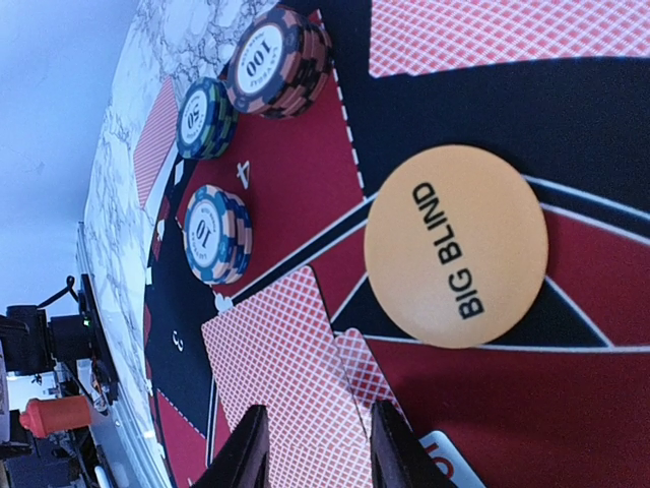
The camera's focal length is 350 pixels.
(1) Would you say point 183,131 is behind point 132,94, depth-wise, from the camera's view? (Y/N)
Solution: N
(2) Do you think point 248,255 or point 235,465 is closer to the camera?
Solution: Closer: point 235,465
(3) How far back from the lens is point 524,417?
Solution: 6.7 centimeters or so.
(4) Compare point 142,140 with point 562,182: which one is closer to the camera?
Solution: Point 562,182, by the look of it.
